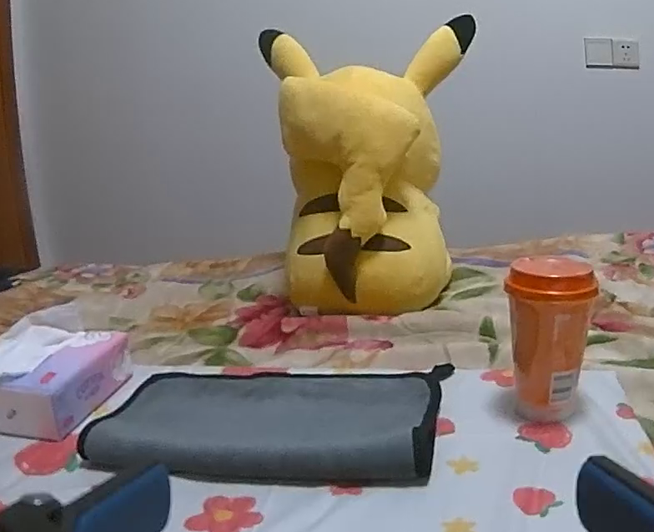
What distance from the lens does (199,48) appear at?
1847mm

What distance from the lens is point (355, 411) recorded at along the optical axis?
1.772 ft

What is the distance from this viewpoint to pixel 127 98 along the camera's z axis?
6.335 ft

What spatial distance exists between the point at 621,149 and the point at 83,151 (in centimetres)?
175.9

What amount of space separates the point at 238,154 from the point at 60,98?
2.310ft

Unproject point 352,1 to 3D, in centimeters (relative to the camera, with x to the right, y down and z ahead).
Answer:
(6.4, -79.6, 173.7)

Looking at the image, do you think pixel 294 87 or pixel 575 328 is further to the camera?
pixel 294 87

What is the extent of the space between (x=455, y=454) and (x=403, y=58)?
150.1 cm

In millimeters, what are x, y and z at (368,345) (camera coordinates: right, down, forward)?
(50, 97, 752)

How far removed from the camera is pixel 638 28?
62.59 inches

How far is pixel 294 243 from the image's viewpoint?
0.894 metres

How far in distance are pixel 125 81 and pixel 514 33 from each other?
1.236 meters

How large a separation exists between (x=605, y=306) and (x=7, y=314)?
93.3 cm

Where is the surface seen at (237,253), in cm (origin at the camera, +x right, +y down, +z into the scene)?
(-29.2, -4.3, 200.2)

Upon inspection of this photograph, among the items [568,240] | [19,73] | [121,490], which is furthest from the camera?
[19,73]

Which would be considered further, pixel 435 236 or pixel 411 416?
pixel 435 236

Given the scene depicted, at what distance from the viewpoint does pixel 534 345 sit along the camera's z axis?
0.495 meters

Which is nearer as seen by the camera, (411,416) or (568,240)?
(411,416)

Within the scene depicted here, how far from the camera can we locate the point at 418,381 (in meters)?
0.585

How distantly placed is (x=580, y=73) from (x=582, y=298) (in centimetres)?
144.4

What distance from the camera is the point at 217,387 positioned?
0.618m

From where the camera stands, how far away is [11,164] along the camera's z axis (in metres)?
1.954

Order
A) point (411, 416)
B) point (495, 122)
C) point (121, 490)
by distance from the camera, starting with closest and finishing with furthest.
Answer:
1. point (121, 490)
2. point (411, 416)
3. point (495, 122)
